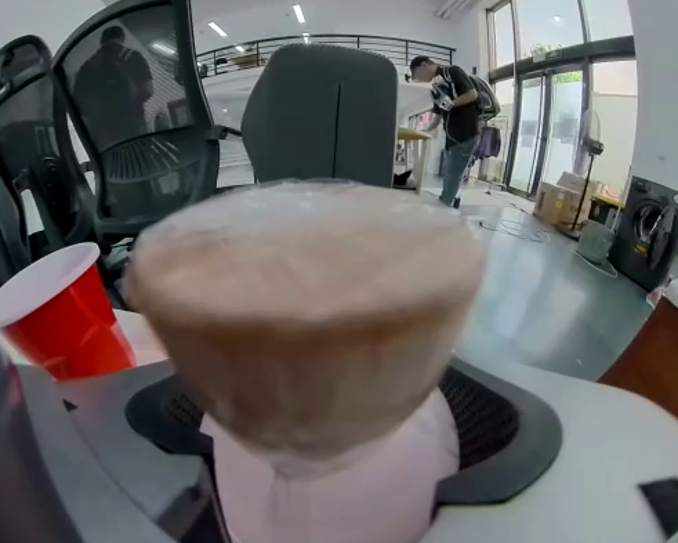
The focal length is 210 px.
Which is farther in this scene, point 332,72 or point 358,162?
point 358,162

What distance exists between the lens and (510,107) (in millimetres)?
2498

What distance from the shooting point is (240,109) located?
0.755m

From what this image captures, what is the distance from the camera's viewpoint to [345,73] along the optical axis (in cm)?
33.5

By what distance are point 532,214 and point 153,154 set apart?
3.396 meters

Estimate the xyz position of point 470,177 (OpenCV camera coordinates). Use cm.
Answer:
(269.5, -185.8, 357.2)

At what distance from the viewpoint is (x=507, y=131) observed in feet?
9.033

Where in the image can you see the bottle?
(314, 351)

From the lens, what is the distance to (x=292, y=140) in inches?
16.62

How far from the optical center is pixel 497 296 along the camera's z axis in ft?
2.869

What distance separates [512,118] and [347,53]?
14.869 ft

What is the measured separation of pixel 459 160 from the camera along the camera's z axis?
54.33 inches

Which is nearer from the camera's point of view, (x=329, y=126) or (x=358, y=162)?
(x=329, y=126)

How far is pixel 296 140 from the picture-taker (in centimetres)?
42.4

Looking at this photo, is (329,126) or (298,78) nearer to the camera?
(298,78)

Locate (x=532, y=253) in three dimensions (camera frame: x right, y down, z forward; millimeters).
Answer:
(1434, -94, 1220)

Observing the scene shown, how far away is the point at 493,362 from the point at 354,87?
0.912 meters

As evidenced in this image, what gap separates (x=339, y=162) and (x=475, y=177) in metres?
4.573
